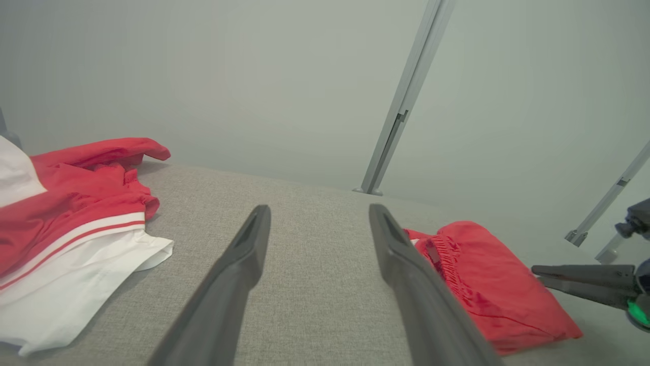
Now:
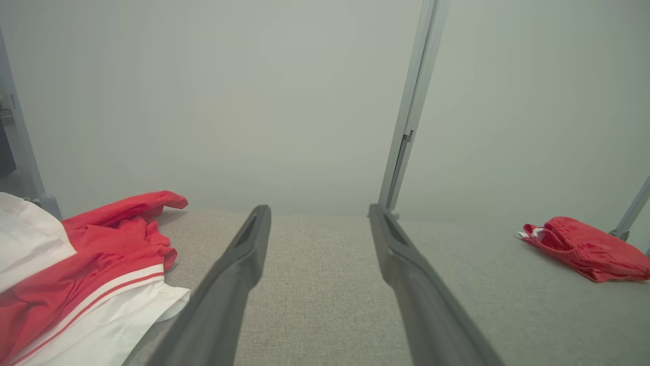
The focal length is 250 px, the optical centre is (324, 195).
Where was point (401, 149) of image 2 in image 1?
[394, 127]
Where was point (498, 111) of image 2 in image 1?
[493, 102]
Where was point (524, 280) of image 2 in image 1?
hidden
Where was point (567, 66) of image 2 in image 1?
[564, 67]
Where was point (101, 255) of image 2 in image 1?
[75, 196]
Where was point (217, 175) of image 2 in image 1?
[200, 132]
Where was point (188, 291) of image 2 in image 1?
[170, 242]
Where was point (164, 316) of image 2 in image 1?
[145, 265]
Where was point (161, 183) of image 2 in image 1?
[138, 133]
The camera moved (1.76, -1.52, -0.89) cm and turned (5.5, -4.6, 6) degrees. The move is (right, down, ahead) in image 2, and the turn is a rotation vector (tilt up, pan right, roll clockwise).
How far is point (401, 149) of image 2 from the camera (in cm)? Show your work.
Same point in image 1: (394, 127)
Lens distortion: small
Corrected for the turn = (394, 127) rotated by (-5.5, 4.6, -6) degrees = (408, 143)
Parallax in x = 408 - 401 = 7 px, too small to triangulate
Depth ~ 74.8 cm
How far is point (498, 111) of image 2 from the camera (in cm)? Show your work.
Same point in image 1: (493, 102)
Lens distortion: small
Corrected for the turn = (493, 102) rotated by (-5.5, 4.6, -6) degrees = (507, 106)
Parallax in x = 507 - 498 = 9 px, too small to triangulate
Depth ~ 72.1 cm
